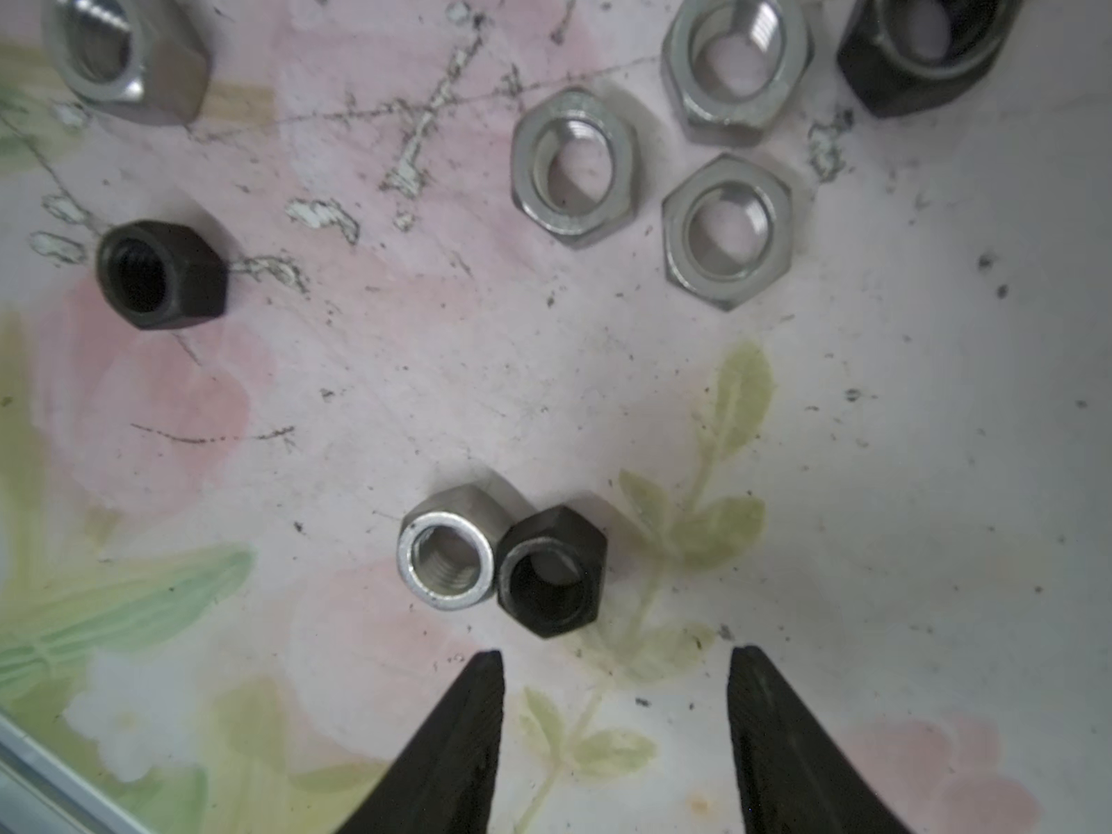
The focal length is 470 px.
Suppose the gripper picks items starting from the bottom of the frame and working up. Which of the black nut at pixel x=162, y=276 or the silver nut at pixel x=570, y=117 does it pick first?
the black nut

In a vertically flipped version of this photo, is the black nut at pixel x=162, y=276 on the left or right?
left

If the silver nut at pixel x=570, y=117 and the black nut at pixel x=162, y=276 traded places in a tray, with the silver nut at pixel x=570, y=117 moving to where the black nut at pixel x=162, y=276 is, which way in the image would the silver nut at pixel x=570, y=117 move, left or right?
left

